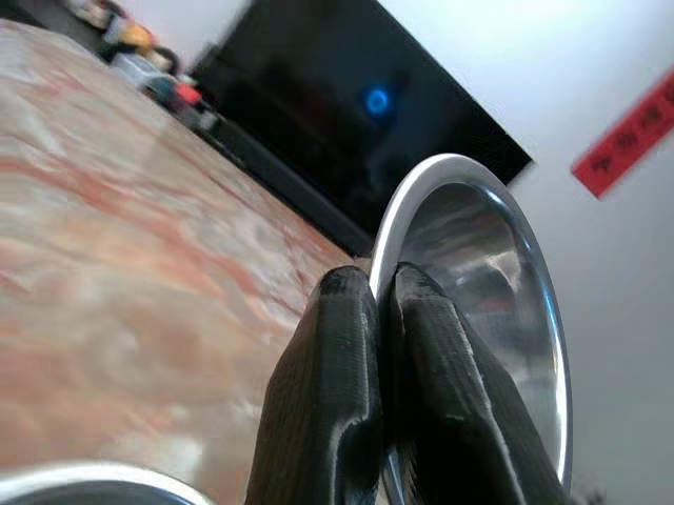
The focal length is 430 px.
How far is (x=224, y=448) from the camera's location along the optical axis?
0.922ft

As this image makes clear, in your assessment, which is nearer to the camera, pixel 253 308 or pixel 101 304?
pixel 101 304

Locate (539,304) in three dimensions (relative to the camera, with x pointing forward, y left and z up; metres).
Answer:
(0.179, -0.083, -0.022)

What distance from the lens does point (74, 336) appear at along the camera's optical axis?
26.7 centimetres

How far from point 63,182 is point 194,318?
17.4 centimetres

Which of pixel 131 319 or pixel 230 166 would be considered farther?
pixel 230 166

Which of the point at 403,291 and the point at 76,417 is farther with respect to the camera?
the point at 76,417

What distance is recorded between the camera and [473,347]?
6.6 cm

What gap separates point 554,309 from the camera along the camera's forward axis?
0.178 meters

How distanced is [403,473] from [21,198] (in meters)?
0.375

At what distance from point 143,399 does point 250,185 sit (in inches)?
21.11

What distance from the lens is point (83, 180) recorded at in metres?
0.407

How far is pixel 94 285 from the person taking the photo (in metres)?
0.312

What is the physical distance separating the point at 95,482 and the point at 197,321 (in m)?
0.201

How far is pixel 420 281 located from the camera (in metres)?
0.088

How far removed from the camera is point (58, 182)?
377 mm

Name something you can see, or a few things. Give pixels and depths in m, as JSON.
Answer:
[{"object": "bowl", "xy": [495, 274], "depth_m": 0.177}]

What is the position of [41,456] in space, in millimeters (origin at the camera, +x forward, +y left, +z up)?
(203, 144, -98)
